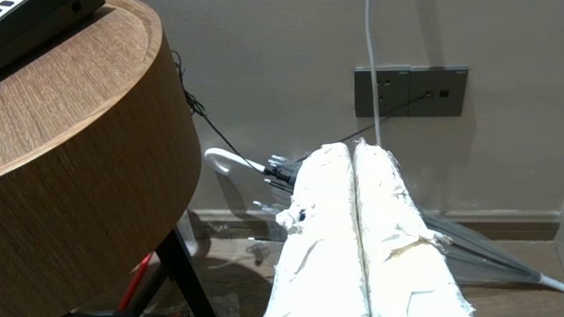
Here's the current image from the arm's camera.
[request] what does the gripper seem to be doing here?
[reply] it looks like it's reaching down toward the folded umbrella, maybe to pick it up.
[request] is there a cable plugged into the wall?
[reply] yes, a thin dark one
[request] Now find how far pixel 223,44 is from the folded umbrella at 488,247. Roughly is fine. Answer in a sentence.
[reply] A straight line from the folded umbrella at 488,247 to pixel 223,44 would be 60 cm long.
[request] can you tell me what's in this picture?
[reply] a gripper with white-wrapped fingers is over a folded clear umbrella with a white curved handle, next to a round wooden table and a wall with dark socket plates.
